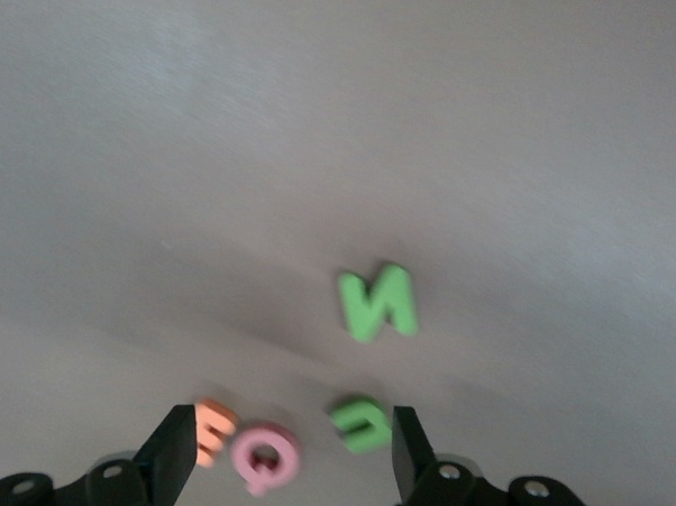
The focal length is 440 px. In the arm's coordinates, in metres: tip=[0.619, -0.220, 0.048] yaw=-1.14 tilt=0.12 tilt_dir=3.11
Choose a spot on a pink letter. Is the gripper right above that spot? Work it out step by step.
Pink letter: pixel (263, 474)
Going straight down, the gripper lands at: (305, 377)
Error right in the picture ≈ -0.023 m
Error up in the picture ≈ -0.050 m
Picture right, in the arm's axes = (cos(yaw), sin(yaw)) = (cos(-1.14), sin(-1.14)) = (0.418, -0.909)
Picture up, in the arm's axes = (-sin(yaw), cos(yaw)) = (0.909, 0.418)
Move = error right · picture right + error up · picture up = -0.023 · (0.418, -0.909) + (-0.050) · (0.909, 0.418) = (-0.055, 0.000) m
New position = tip + move = (0.619, -0.220) + (-0.055, 0.000) = (0.564, -0.220) m
Distance to move = √((-0.055)² + 0.000²) = 0.055 m
Lined up (within 0.02 m)? 0.055 ≥ 0.02, so no
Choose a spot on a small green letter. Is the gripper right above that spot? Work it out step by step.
Small green letter: pixel (390, 297)
Going straight down, the gripper lands at: (305, 377)
Error right in the picture ≈ 0.040 m
Error up in the picture ≈ 0.043 m
Picture right, in the arm's axes = (cos(yaw), sin(yaw)) = (cos(-1.14), sin(-1.14)) = (0.418, -0.909)
Picture up, in the arm's axes = (-sin(yaw), cos(yaw)) = (0.909, 0.418)
Move = error right · picture right + error up · picture up = 0.040 · (0.418, -0.909) + 0.043 · (0.909, 0.418) = (0.056, -0.018) m
New position = tip + move = (0.619, -0.220) + (0.056, -0.018) = (0.675, -0.238) m
Distance to move = √(0.056² + (-0.018)²) = 0.059 m
Lined up (within 0.02 m)? 0.059 ≥ 0.02, so no
